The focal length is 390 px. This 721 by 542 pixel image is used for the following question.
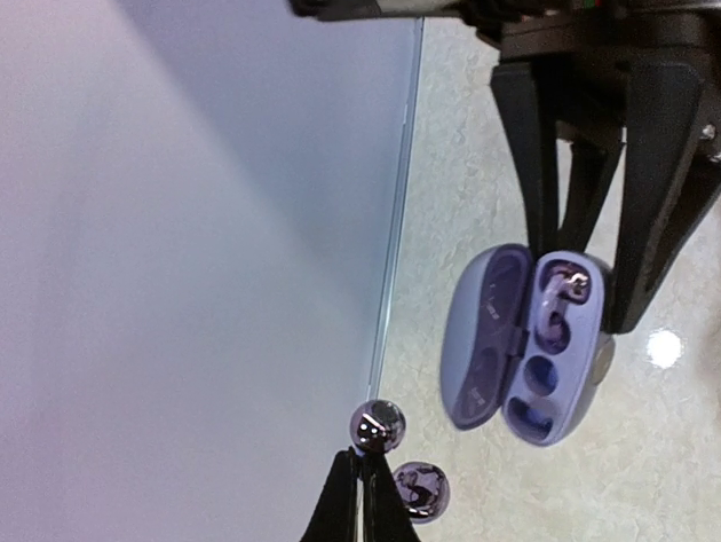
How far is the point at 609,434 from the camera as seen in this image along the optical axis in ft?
1.04

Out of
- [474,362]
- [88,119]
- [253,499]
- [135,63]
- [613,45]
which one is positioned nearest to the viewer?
[613,45]

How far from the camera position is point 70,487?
0.38 meters

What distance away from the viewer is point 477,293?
0.11m

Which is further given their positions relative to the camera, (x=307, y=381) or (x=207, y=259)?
(x=307, y=381)

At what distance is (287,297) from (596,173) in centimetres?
49.1

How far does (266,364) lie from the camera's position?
0.55m

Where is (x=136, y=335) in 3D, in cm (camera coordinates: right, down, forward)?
(-29.1, 8.4, 44.7)

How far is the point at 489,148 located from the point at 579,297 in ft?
1.51

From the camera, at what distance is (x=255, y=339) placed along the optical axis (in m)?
0.54

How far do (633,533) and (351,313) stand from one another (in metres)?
0.51

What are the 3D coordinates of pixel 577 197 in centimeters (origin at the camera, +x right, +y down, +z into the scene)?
(8.4, -2.8, 13.3)

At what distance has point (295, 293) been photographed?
579mm

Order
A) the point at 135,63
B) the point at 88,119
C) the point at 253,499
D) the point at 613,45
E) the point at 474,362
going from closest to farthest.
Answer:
1. the point at 613,45
2. the point at 474,362
3. the point at 88,119
4. the point at 135,63
5. the point at 253,499

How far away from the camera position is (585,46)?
3.29 inches

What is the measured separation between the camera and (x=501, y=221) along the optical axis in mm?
480

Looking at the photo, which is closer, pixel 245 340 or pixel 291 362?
pixel 245 340

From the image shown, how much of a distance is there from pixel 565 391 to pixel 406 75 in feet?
2.42

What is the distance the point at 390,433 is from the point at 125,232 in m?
0.48

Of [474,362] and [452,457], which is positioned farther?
[452,457]

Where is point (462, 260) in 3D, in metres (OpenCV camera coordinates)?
(0.141, -0.014, 0.524)

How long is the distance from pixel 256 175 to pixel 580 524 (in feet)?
2.00

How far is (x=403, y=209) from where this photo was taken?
0.65 m
